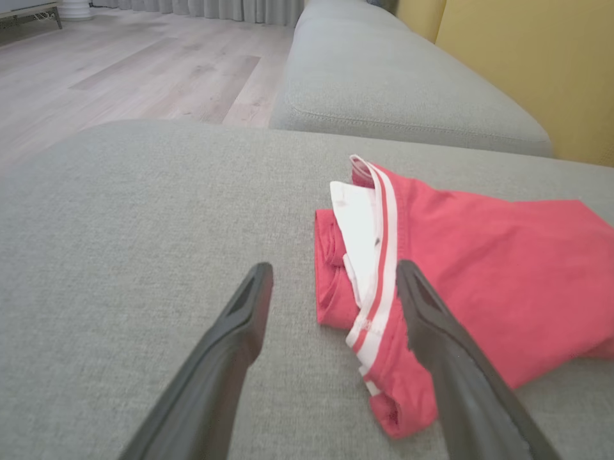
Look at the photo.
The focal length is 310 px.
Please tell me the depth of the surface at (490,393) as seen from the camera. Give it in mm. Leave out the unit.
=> 58
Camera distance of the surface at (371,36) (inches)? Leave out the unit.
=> 40.4
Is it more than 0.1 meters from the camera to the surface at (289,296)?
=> Yes
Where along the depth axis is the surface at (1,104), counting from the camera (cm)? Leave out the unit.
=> 127.7
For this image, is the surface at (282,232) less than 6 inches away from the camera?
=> No
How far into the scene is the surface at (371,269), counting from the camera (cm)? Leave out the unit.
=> 17.3
